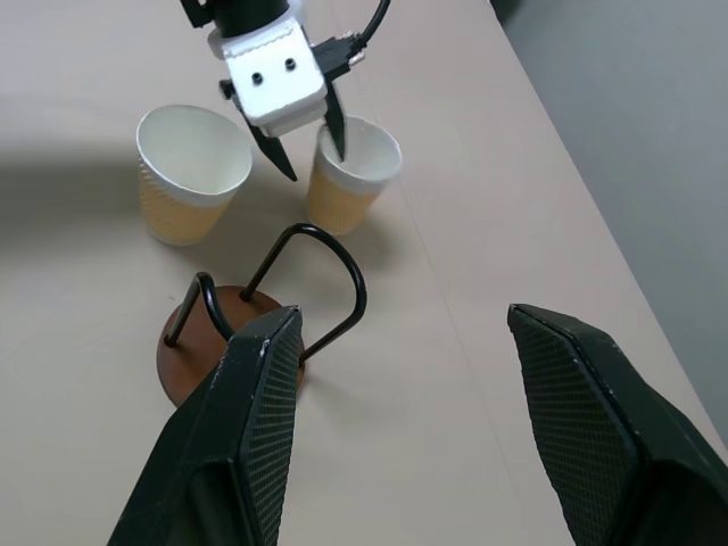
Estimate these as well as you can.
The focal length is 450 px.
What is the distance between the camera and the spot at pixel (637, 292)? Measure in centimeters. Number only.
63.0

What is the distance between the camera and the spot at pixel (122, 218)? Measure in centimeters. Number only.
32.8

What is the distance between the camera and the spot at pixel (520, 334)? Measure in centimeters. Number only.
9.9

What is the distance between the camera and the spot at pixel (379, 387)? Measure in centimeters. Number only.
36.5

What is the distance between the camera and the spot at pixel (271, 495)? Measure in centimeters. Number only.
7.2

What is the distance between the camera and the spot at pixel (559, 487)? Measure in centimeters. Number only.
8.1

